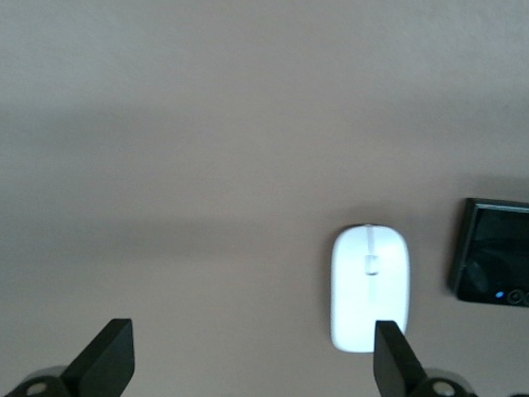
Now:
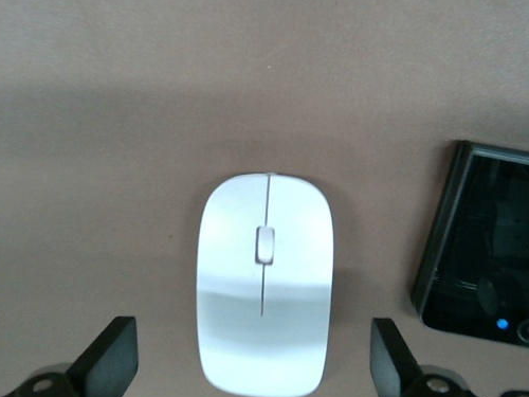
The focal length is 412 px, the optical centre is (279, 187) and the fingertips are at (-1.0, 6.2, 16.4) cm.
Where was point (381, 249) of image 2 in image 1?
[429, 259]
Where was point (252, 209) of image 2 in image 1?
[362, 246]
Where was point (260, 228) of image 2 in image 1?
[367, 255]
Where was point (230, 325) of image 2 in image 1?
[351, 310]
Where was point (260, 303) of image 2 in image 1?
[369, 296]
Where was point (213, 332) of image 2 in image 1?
[342, 315]
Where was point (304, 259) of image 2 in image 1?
[392, 270]
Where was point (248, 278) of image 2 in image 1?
[362, 283]
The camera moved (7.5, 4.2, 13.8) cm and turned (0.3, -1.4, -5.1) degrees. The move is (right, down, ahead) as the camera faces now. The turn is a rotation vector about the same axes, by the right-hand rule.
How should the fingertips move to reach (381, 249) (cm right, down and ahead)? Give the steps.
Same point in image 1: (429, 259)
Lens distortion: small
Corrected for the turn = (429, 259) rotated by (-0.3, 1.4, 5.1) degrees = (433, 276)
Shift in x = 433 − 381 = 52 px
Pixels from centre = 433 − 279 = 154 px
Depth = (focal length × move right − pixels from centre × move ahead) ÷ shift = (412 × 7.5 − 154 × 13.8) ÷ 52 = (3090 − 2125.2) ÷ 52 = 964.8 ÷ 52 = 18.6 cm
Right of the camera = (x − centre x) × depth ÷ focal length = (381 − 279) × 18.6 ÷ 412 = 4.6 cm
Down from the camera = (y − centre y) × depth ÷ focal length = (249 − 187) × 18.6 ÷ 412 = 2.8 cm
Offset = (right, down, depth) − fingertips = (4.6, 2.8, 18.6) − (-1.0, 6.2, 16.4) = (5.6, -3.4, 2.2) cm
Between the fingers? no
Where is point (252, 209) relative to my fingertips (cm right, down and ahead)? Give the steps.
Same point in image 1: (362, 246)
Lens distortion: small
Corrected for the turn = (362, 246) rotated by (-0.3, 1.4, 5.1) degrees = (367, 256)
Shift in x = 367 − 252 = 115 px
Pixels from centre = 367 − 279 = 88 px
Depth = (focal length × move right − pixels from centre × move ahead) ÷ shift = (412 × 7.5 − 88 × 13.8) ÷ 115 = (3090 − 1214.4) ÷ 115 = 1875.6 ÷ 115 = 16.3 cm
Right of the camera = (x − centre x) × depth ÷ focal length = (252 − 279) × 16.3 ÷ 412 = -1.1 cm
Down from the camera = (y − centre y) × depth ÷ focal length = (209 − 187) × 16.3 ÷ 412 = 0.9 cm
Offset = (right, down, depth) − fingertips = (-1.1, 0.9, 16.3) − (-1.0, 6.2, 16.4) = (-0.1, -5.3, -0.1) cm
Between the fingers? no
